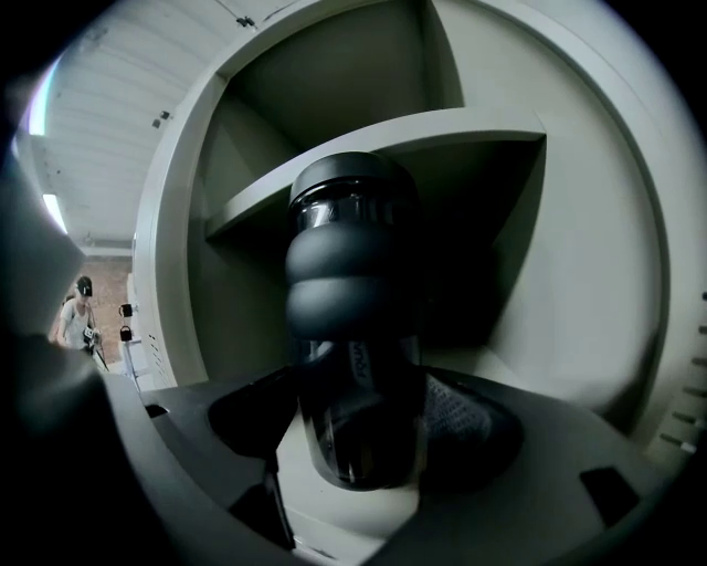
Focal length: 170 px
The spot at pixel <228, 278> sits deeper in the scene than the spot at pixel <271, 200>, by 4 cm.
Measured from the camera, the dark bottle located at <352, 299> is 9 cm away.
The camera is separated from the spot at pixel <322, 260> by 9 cm.
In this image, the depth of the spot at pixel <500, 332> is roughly 16 cm.
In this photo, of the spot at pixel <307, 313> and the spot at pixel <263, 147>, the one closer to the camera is the spot at pixel <307, 313>.
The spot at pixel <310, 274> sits 9 cm from the camera.
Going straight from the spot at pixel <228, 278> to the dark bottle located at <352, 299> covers 14 cm.
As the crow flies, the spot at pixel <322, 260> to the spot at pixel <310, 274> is 1 cm.
